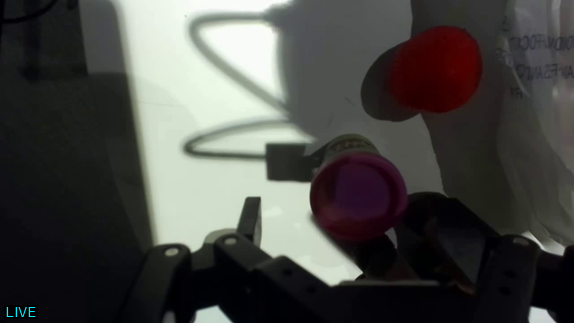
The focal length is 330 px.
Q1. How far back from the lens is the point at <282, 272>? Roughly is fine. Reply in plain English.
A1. From the lens, the point at <282, 272> is about 9cm away.

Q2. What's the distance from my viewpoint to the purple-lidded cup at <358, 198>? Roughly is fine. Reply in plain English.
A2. The distance from the camera to the purple-lidded cup at <358, 198> comes out to 17cm.

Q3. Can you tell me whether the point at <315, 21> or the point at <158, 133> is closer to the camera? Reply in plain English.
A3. In this photo, of the point at <315, 21> and the point at <158, 133>, the one closer to the camera is the point at <315, 21>.

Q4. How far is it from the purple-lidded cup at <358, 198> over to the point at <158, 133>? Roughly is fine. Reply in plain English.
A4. The segment joining the purple-lidded cup at <358, 198> and the point at <158, 133> has a length of 15cm.

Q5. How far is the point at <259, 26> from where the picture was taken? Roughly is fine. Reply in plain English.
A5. The distance from the camera to the point at <259, 26> is 19cm.

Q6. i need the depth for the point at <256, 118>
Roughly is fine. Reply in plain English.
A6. From the viewpoint of this photo, the point at <256, 118> is 22cm away.

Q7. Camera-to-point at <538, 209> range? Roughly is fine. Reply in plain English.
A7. The z-distance from the camera to the point at <538, 209> is 19cm.

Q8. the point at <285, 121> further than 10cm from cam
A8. Yes.

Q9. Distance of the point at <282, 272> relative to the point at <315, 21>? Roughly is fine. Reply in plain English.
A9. The distance separating the point at <315, 21> and the point at <282, 272> is roughly 15cm.

